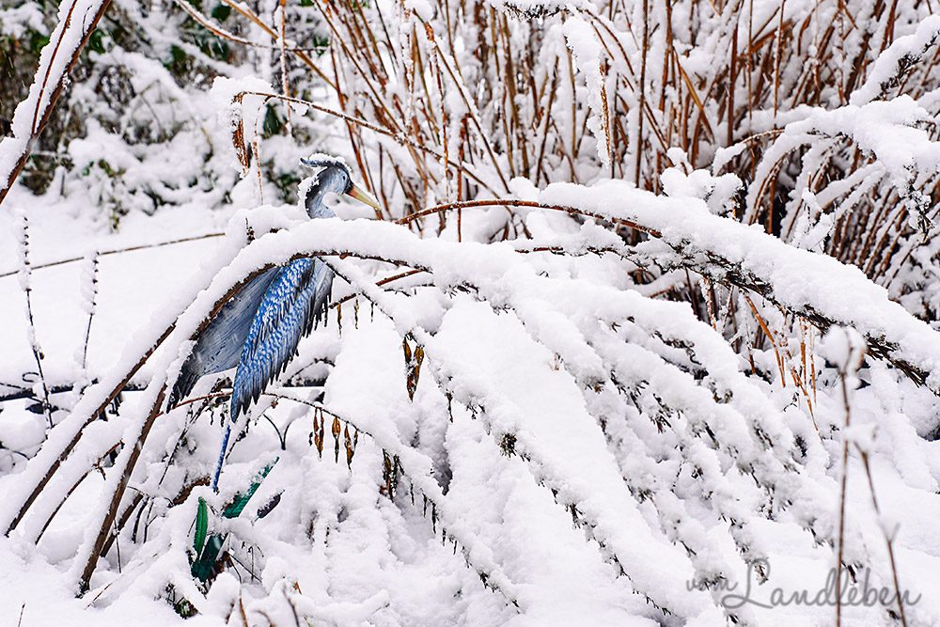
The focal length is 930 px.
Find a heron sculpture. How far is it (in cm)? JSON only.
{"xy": [268, 310], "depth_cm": 156.2}
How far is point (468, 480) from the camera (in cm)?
203.3
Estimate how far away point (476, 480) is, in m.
2.029
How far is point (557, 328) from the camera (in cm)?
128.4
